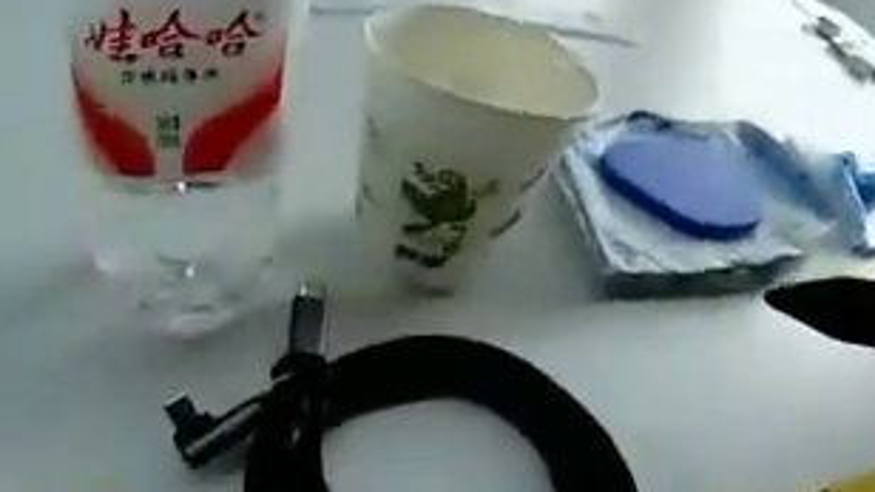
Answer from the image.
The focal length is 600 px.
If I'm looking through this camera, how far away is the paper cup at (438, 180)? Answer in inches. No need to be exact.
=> 7
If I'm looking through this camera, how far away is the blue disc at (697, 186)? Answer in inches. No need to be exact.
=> 11
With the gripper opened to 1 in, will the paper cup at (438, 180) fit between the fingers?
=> No.
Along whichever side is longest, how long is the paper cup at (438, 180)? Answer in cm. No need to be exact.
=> 9
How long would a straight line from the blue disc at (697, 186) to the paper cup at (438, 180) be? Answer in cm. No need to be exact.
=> 18
